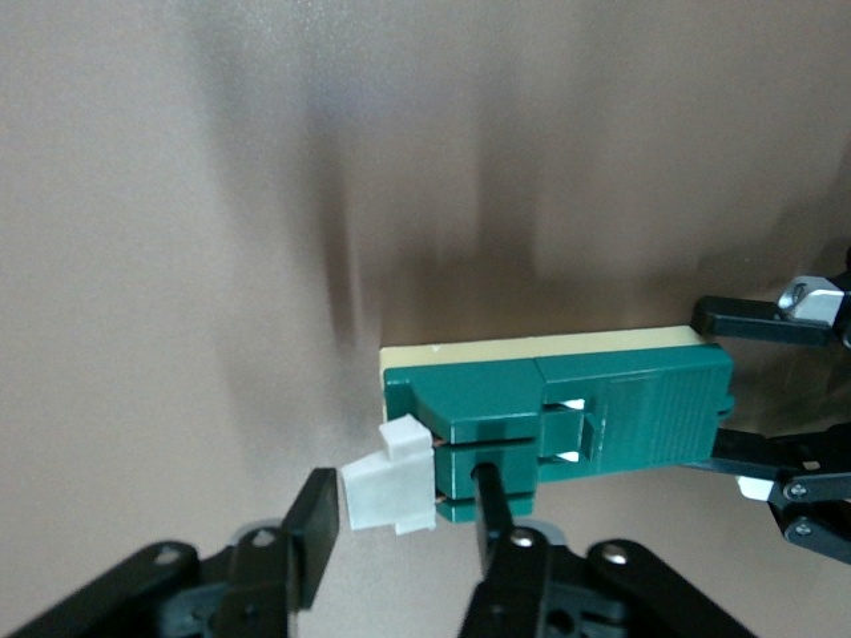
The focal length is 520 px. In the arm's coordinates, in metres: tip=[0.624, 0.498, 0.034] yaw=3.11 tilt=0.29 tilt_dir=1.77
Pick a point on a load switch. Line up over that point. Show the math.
Load switch: pixel (585, 414)
Spot straight below the gripper: (395, 508)
Error right in the image ≈ 0.064 m
Error up in the image ≈ 0.025 m
Image right, in the arm's axes = (cos(yaw), sin(yaw)) = (cos(3.11), sin(3.11)) = (-1.000, 0.032)
Image up, in the arm's axes = (-sin(yaw), cos(yaw)) = (-0.032, -1.000)
Move = error right × image right + error up × image up = 0.064 × (-1.000, 0.032) + 0.025 × (-0.032, -1.000) = (-0.065, -0.023) m
Goal = tip + move = (0.624, 0.498) + (-0.065, -0.023) = (0.559, 0.475) m
Length of the move = √((-0.065)² + (-0.023)²) = 0.069 m
Lined up before the move (within 0.02 m)? 0.069 ≥ 0.02, so no
